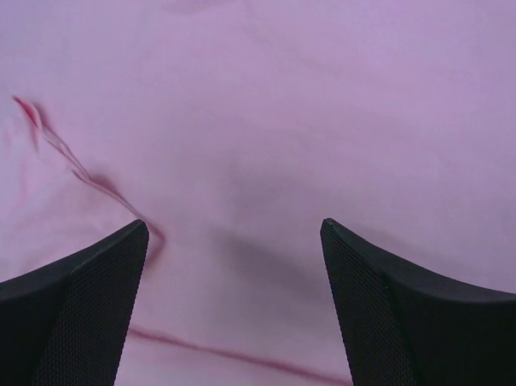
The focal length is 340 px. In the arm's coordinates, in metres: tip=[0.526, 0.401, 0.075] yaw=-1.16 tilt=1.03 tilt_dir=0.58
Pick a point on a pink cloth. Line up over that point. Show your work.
Pink cloth: pixel (252, 109)
Spot straight below the gripper: (257, 227)
Error right in the image ~ -0.001 m
Error up in the image ~ 0.070 m
Image right, in the arm's axes = (cos(yaw), sin(yaw)) = (cos(-1.16), sin(-1.16)) = (0.399, -0.917)
Image up, in the arm's axes = (-sin(yaw), cos(yaw)) = (0.917, 0.399)
Move = error right * image right + error up * image up = -0.001 * (0.399, -0.917) + 0.070 * (0.917, 0.399) = (0.064, 0.029) m
Target = tip + move = (0.526, 0.401) + (0.064, 0.029) = (0.590, 0.430) m
Distance to move = sqrt(0.064**2 + 0.029**2) = 0.070 m
Lined up before moving (within 0.02 m)? 0.070 >= 0.02, so no
